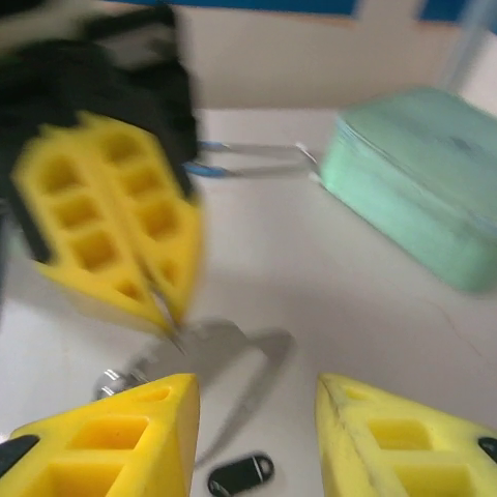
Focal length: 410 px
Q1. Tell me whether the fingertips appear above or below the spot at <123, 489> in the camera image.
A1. above

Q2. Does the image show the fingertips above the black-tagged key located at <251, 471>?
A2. yes

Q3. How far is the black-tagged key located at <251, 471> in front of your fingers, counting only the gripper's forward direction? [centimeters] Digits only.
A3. 11.3

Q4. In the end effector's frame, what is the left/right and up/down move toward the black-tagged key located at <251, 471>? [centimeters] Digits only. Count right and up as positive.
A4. (-0.4, -19.4)

